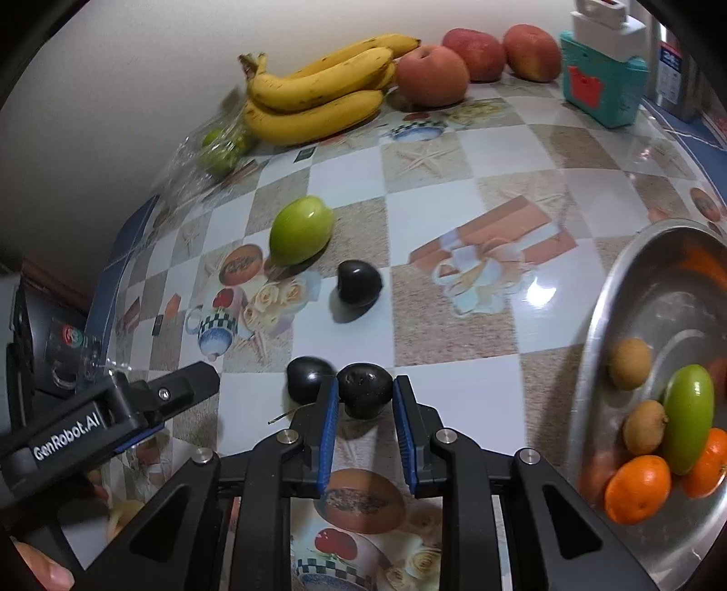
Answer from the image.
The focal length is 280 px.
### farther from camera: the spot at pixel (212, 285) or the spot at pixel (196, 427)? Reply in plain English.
The spot at pixel (212, 285) is the farther one.

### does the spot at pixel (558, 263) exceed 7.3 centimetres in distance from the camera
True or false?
true

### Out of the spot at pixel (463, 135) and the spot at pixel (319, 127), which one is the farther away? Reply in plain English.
That's the spot at pixel (319, 127).

